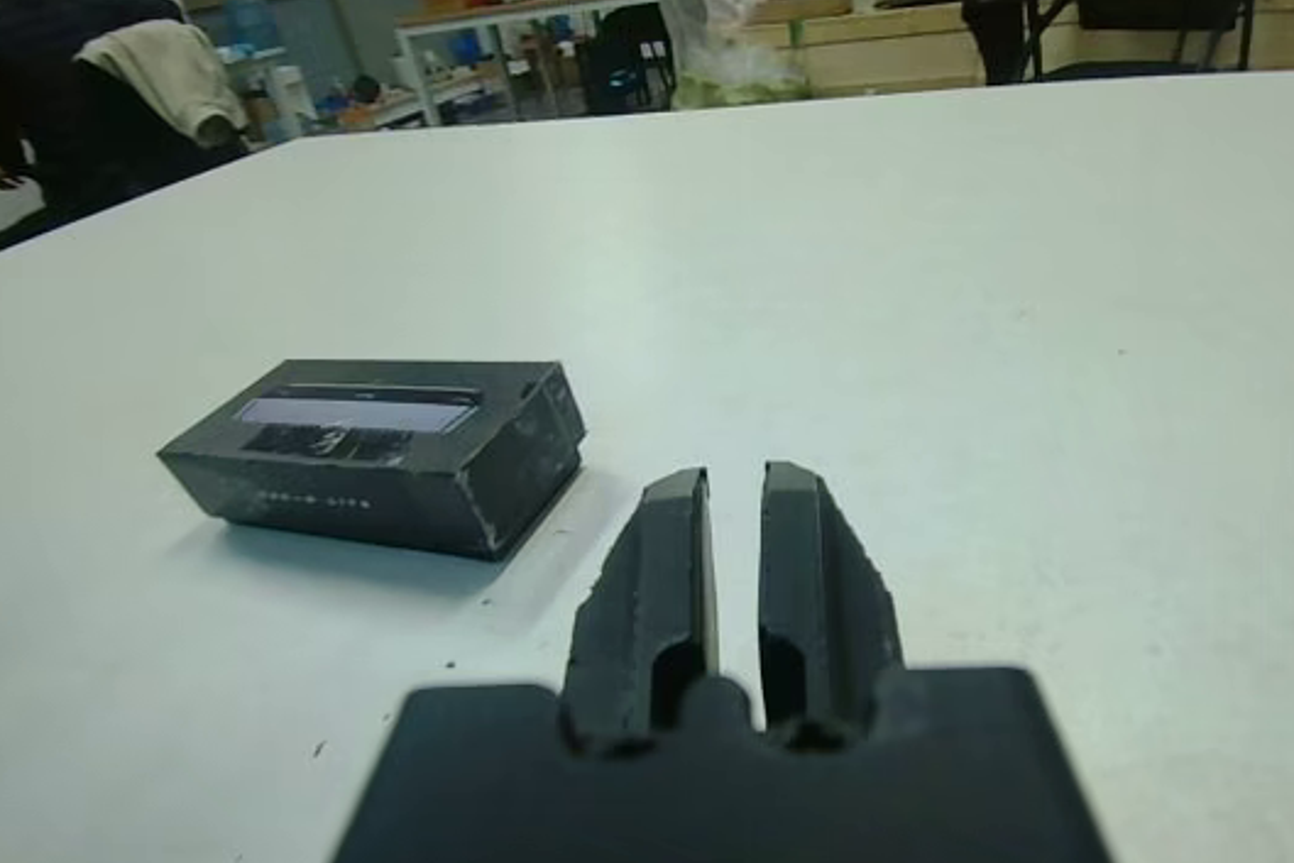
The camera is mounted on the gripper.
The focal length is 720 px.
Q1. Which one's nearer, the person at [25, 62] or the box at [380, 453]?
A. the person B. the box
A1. B. the box

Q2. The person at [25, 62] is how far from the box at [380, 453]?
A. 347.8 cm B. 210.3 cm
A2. B. 210.3 cm

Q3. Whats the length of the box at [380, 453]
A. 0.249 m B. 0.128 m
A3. B. 0.128 m

